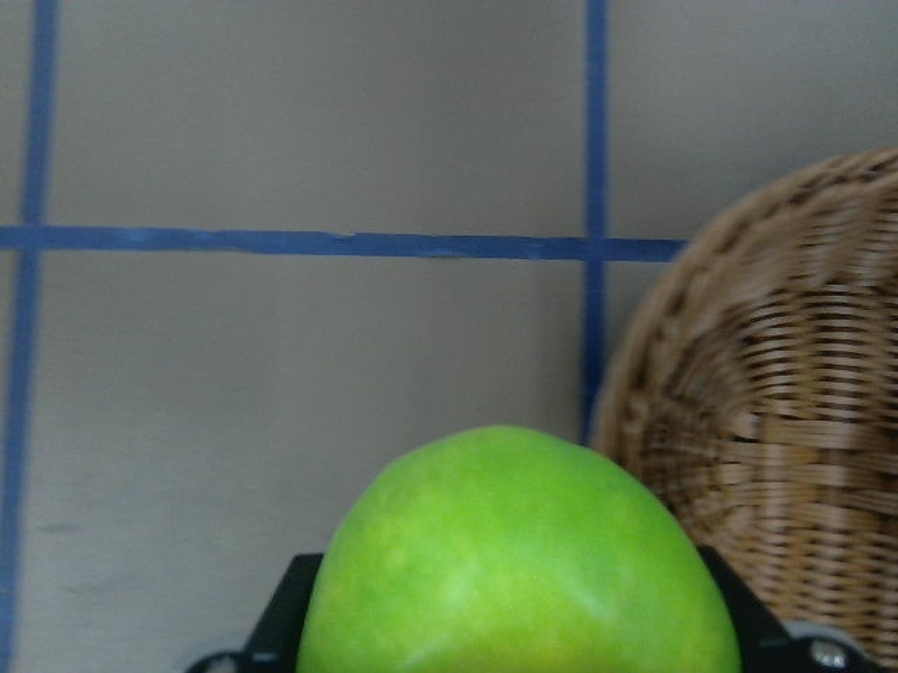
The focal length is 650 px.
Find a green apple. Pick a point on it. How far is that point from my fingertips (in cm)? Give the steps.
Where the fingertips would meet: at (499, 571), depth: about 16.0 cm
Green apple: at (503, 550), depth: about 11.8 cm
Forward = object depth - fingertip depth = 11.8 - 16.0 = -4.2 cm
Right of the fingertips: about -0.3 cm
Down from the fingertips: about -1.9 cm
Distance = sqrt(forward^2 + right^2 + down^2) = sqrt((-4.2)^2 + (-0.3)^2 + (-1.9)^2) = 4.6 cm
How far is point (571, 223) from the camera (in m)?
0.286
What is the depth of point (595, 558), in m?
0.119
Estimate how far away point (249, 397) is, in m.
0.273
